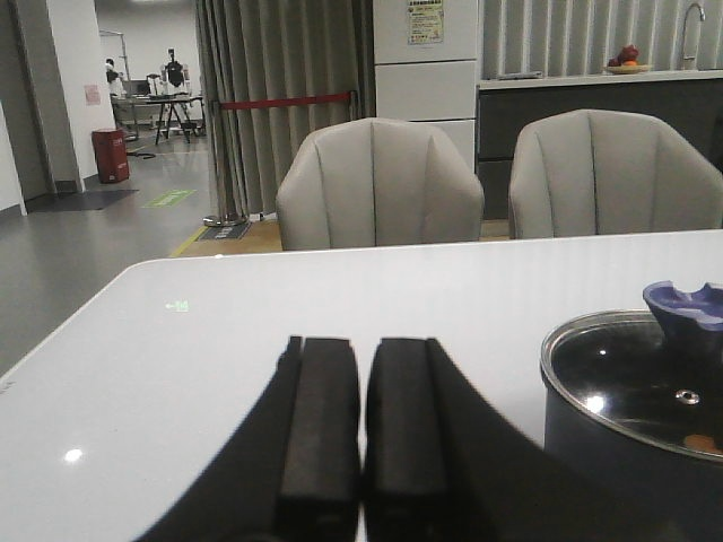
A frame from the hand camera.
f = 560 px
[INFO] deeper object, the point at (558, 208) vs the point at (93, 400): the point at (558, 208)
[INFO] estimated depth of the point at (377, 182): 127.9cm
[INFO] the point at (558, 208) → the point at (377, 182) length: 41.2cm
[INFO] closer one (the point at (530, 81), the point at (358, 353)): the point at (358, 353)
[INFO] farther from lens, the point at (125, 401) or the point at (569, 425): the point at (125, 401)
